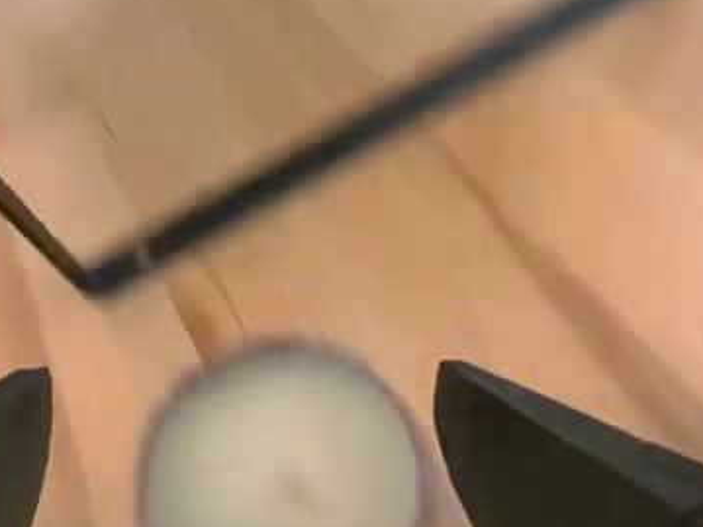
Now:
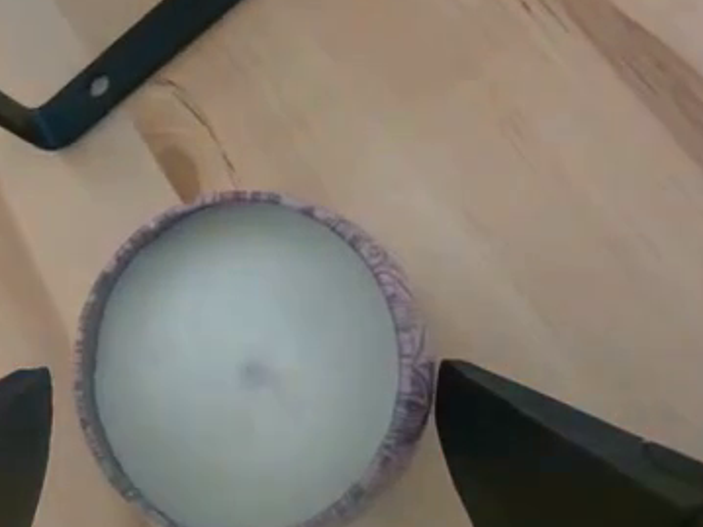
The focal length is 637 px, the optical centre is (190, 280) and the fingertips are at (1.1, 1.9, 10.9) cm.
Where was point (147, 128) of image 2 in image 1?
[178, 292]
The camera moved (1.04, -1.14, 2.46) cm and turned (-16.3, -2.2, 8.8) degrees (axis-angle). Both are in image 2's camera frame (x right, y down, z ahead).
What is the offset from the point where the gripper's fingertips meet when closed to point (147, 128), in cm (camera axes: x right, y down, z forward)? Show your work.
Same point in image 1: (178, 292)
Lens distortion: small
Corrected for the turn = (178, 292) rotated by (16.3, 2.2, -8.8) degrees = (190, 107)
Shift in x = 190 − 147 = 43 px
Pixels from centre = 190 − 190 = 0 px
Depth = (focal length × move right − pixels from centre × move ahead) ÷ shift = (637 × 1.04 − 0 × 2.46) ÷ 43 = (662.48 − 0) ÷ 43 = 662.48 ÷ 43 = 15.4 cm
Right of the camera = (x − centre x) × depth ÷ focal length = (147 − 190) × 15.4 ÷ 637 = -1.0 cm
Down from the camera = (y − centre y) × depth ÷ focal length = (128 − 280) × 15.4 ÷ 637 = -3.7 cm
Offset = (right, down, depth) − fingertips = (-1.0, -3.7, 15.4) − (1.1, 1.9, 10.9) = (-2.1, -5.6, 4.5) cm
Is that point where the fingertips would close? no
